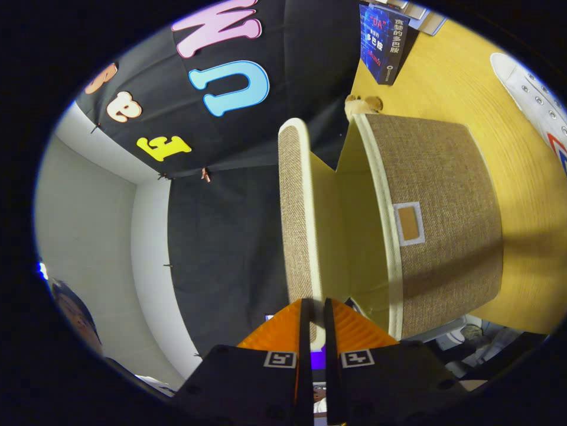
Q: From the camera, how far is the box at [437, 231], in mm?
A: The box at [437, 231] sits about 132 mm away.
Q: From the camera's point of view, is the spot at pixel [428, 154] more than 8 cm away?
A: Yes.
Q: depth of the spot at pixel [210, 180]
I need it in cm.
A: Estimated at 130.5 cm.
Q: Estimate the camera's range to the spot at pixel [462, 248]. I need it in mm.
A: 125 mm.
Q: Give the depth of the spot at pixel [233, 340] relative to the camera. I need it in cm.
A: Its depth is about 99.6 cm.
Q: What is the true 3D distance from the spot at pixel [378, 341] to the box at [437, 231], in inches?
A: About 5.0 in apart.
